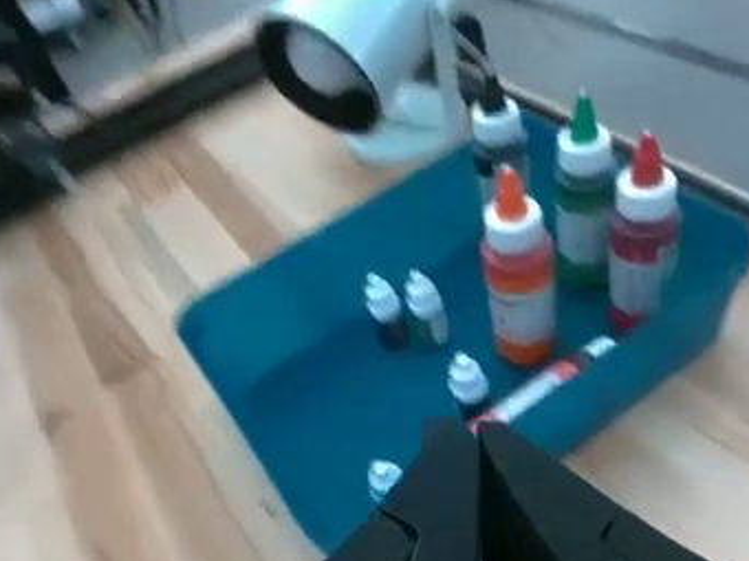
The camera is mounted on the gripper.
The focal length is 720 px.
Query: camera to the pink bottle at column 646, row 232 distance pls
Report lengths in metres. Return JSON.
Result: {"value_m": 0.344}
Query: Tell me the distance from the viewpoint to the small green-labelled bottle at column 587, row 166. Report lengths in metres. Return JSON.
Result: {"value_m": 0.372}
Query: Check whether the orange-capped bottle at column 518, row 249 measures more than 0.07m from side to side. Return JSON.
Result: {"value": false}
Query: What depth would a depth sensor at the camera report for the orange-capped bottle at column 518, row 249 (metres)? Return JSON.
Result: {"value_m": 0.340}
